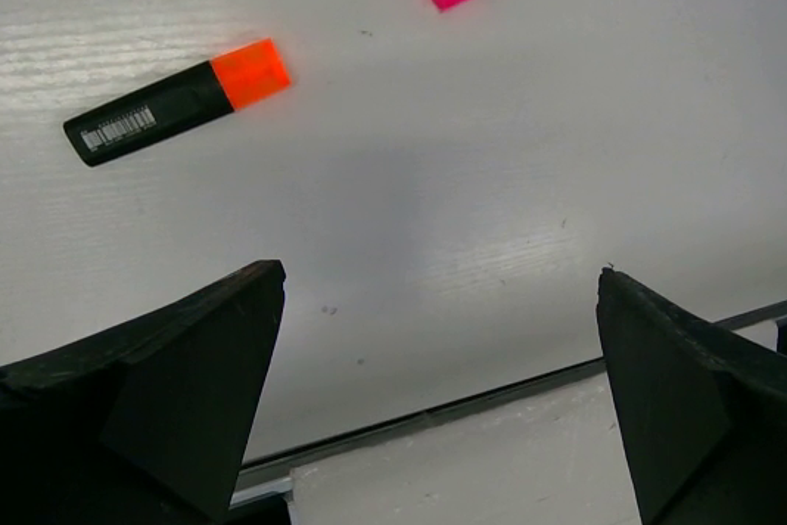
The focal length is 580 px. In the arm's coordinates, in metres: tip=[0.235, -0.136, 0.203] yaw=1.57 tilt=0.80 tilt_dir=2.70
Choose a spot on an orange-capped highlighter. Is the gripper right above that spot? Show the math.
Orange-capped highlighter: pixel (177, 101)
Where the gripper would land: (312, 186)
Offset right in the picture ≈ -0.065 m
Offset up in the picture ≈ 0.046 m
Picture right, in the arm's axes = (cos(yaw), sin(yaw)) = (cos(1.57), sin(1.57)) = (0.001, 1.000)
Picture up, in the arm's axes = (-sin(yaw), cos(yaw)) = (-1.000, 0.001)
Move = offset right · picture right + offset up · picture up = -0.065 · (0.001, 1.000) + 0.046 · (-1.000, 0.001) = (-0.046, -0.065) m
Goal = tip + move = (0.235, -0.136) + (-0.046, -0.065) = (0.189, -0.201) m
Distance to move = √((-0.046)² + (-0.065)²) = 0.080 m
Lined up (within 0.02 m)? 0.080 ≥ 0.02, so no
